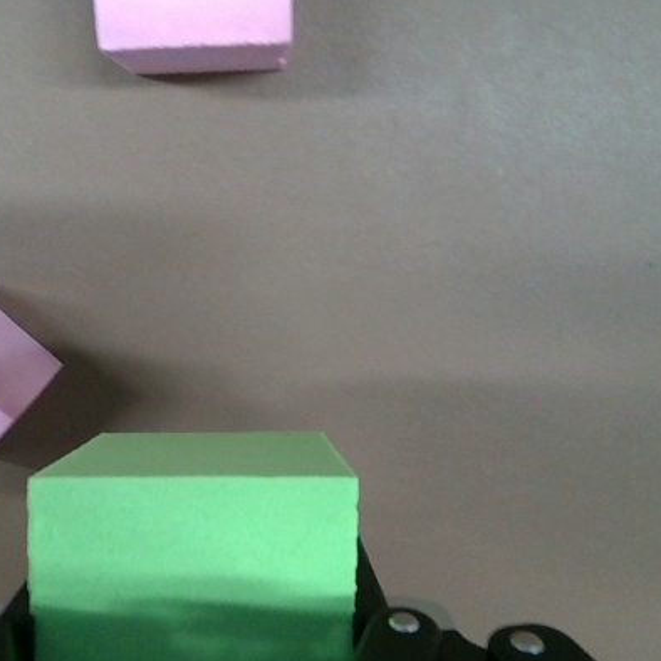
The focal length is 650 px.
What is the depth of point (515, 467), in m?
0.29
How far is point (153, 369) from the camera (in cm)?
28.1
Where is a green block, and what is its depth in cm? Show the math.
Position in the image: (192, 556)
Edge pixels: (29, 576), (354, 576)
Apparent size = 354 - 29 = 325 px
True size ~ 5.8 cm
Distance = focal length * true size / apparent size = 650 * 5.8 / 325 = 11.6 cm
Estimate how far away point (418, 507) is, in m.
0.29
